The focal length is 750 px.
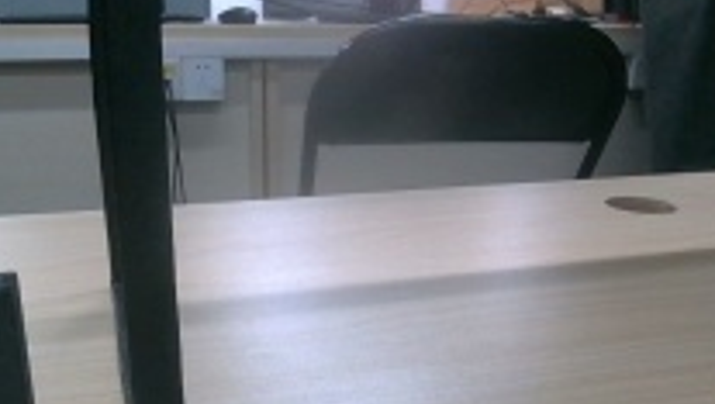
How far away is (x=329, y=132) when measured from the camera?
3.302 ft

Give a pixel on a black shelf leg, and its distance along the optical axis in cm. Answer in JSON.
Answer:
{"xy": [143, 181], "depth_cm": 16.9}

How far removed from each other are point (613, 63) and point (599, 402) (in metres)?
0.819

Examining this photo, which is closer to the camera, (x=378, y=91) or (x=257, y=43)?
(x=378, y=91)

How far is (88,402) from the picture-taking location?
263 millimetres

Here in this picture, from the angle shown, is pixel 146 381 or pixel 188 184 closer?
pixel 146 381

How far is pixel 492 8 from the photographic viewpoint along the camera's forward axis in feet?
6.662

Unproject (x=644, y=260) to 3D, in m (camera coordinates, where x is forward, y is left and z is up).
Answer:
(0.438, -0.163, -0.034)

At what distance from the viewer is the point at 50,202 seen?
1.461 m

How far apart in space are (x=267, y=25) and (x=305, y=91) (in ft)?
0.523

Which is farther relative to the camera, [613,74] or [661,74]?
[661,74]

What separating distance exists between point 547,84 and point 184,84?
764 millimetres

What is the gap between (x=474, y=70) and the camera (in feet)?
3.223

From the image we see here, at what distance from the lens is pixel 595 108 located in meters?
1.062

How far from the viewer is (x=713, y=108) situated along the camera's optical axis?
1.503m

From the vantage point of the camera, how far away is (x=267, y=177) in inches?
63.28

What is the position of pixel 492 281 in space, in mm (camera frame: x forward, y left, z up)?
(397, -70, -42)

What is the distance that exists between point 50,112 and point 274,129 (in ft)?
1.476
